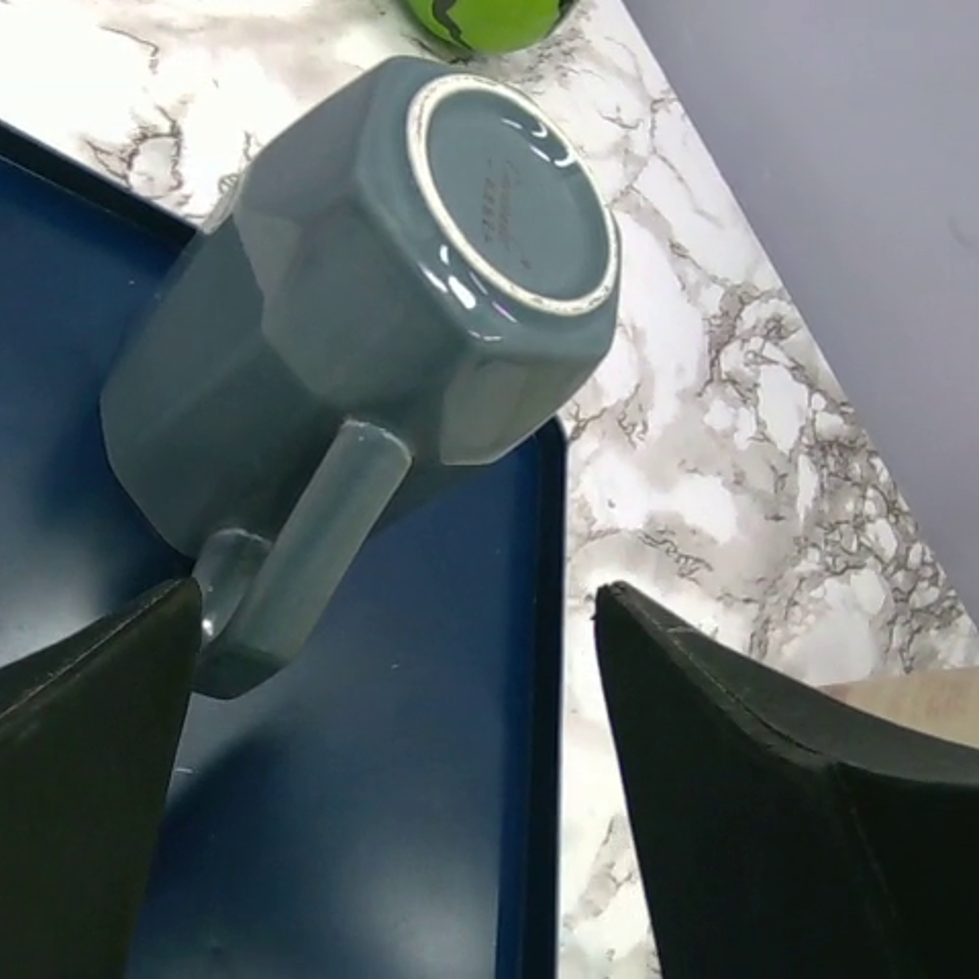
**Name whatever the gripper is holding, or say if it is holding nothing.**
Nothing is held

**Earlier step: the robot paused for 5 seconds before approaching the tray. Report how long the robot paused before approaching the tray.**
5 seconds

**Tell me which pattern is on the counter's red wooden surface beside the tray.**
It's white and grey marble-patterned, not red wood

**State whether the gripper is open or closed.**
The gripper is open.

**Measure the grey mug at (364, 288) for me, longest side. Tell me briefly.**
Roughly 11.6cm at its longest.

